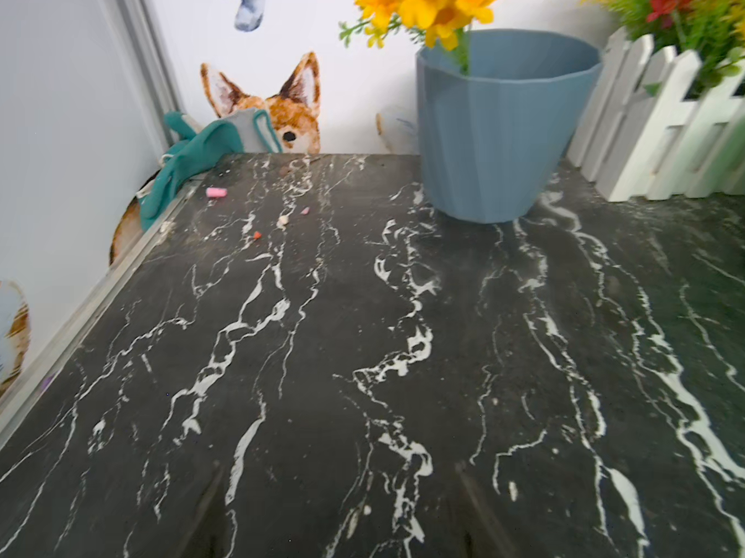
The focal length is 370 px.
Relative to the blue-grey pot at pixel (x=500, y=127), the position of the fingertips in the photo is lower.
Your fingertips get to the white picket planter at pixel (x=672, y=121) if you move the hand 27.3 cm to the right, 5.5 cm up and 26.3 cm forward.
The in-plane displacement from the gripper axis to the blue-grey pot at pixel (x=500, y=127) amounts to 11.4 cm to the right and 5.5 cm up.
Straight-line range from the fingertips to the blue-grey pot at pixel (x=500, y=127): 25.3 cm.
